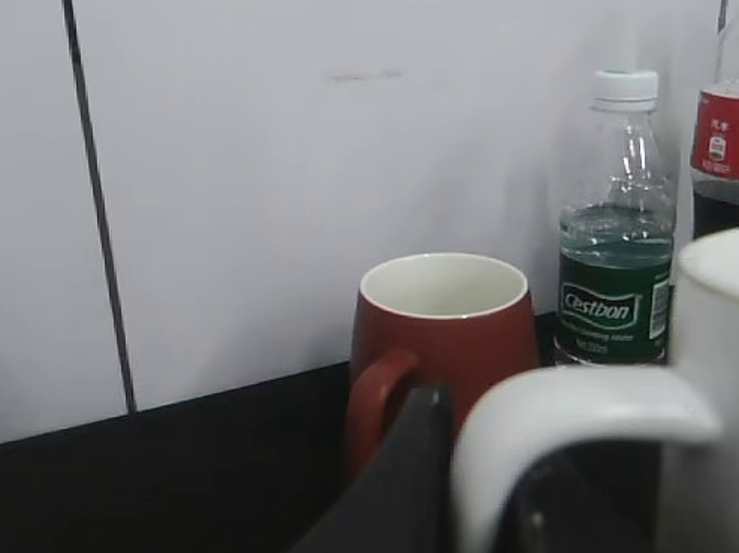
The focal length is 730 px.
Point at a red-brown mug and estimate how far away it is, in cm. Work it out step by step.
Pixel: (409, 347)
Edge pixels: (350, 365), (537, 365)
Apparent span = 537 − 350 = 187 px
Real span ≈ 4.6 cm
Depth = focal length × real span ÷ apparent span = 730 × 4.6 ÷ 187 = 18.0 cm
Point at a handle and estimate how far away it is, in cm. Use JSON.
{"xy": [371, 402], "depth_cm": 15.6}
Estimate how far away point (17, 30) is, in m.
0.185
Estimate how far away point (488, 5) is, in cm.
23.3
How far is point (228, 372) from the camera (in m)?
0.228
